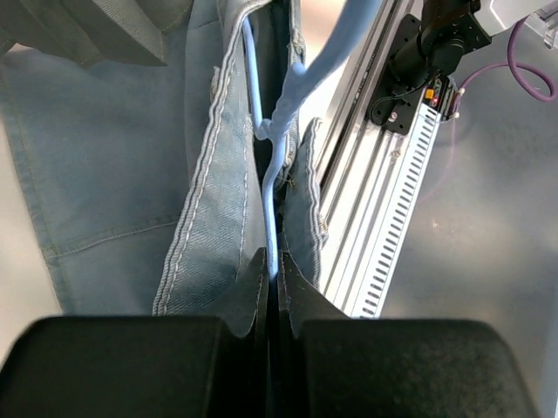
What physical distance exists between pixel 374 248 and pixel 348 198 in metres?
0.076

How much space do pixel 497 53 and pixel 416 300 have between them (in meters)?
0.466

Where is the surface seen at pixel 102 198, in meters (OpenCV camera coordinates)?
(-0.190, -0.014, 0.361)

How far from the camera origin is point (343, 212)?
449mm

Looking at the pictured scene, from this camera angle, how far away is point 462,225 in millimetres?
509

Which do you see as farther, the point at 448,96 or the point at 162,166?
the point at 448,96

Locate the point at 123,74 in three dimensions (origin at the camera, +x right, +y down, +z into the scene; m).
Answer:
(-0.181, -0.159, 0.387)

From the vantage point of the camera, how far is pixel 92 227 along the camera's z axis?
1.163 ft

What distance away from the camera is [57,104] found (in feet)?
1.186

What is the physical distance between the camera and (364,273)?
1.459 feet

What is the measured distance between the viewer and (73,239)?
347 mm

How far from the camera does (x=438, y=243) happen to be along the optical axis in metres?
0.489

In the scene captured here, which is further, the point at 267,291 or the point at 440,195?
the point at 440,195

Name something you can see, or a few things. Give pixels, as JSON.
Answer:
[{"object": "pale blue wire hanger", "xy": [280, 144]}]

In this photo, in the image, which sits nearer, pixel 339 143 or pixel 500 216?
pixel 339 143

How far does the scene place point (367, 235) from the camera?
45.5 centimetres

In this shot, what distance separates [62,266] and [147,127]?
0.174m

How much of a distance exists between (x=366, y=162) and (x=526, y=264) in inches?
12.55
